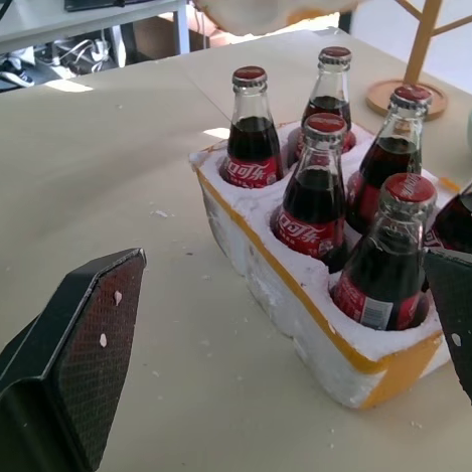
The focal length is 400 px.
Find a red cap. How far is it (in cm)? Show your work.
Location: (407, 186)
Opposite edges: (384, 188), (434, 188)
Apparent span = 434 - 384 = 50 px
Actual span ≈ 2.6 cm
Distance from the camera = focal length × actual span / apparent span = 400 × 2.6 / 50 = 20.8 cm
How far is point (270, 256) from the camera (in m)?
0.294
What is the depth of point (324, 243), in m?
0.295
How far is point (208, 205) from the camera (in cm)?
38.3
